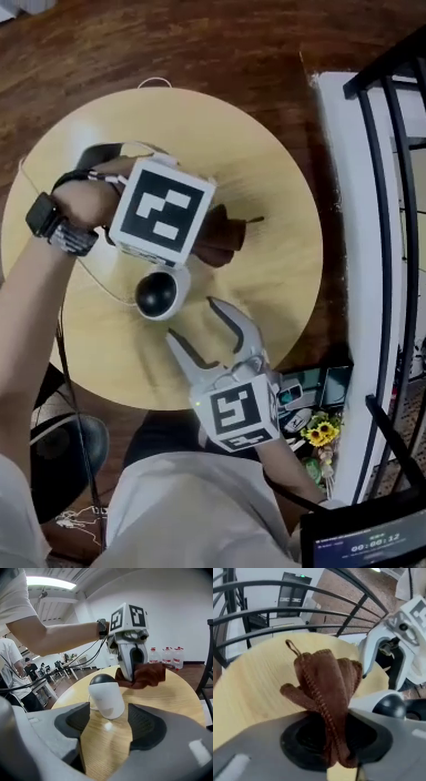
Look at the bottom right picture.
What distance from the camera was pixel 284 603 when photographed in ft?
13.593

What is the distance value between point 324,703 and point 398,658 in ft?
0.730

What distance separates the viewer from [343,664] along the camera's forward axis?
0.317 ft

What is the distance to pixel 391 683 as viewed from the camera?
170mm

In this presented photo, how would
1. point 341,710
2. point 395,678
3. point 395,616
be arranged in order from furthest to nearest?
1. point 395,678
2. point 395,616
3. point 341,710

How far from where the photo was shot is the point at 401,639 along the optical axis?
4.65 inches

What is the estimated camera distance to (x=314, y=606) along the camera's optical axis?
176.68 inches

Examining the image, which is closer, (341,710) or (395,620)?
(341,710)

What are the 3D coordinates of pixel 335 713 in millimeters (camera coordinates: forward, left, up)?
(85, -17, -43)

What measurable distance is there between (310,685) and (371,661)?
0.465 feet

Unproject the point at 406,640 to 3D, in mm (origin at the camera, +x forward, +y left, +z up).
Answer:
(112, -186, 73)

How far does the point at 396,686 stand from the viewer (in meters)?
0.147

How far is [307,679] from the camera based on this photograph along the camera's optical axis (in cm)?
9.2

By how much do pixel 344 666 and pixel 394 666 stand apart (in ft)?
0.620

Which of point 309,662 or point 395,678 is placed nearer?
point 309,662

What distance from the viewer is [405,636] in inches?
4.30

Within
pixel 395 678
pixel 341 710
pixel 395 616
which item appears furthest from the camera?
pixel 395 678

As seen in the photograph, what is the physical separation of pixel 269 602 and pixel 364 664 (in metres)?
6.105

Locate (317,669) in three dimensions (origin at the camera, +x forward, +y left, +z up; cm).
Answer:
(9.3, 0.2, 0.6)

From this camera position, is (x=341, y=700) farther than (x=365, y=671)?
No

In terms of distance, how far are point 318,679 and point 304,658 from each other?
1.15 inches

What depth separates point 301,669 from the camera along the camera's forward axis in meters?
0.095

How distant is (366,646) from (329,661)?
0.119 metres
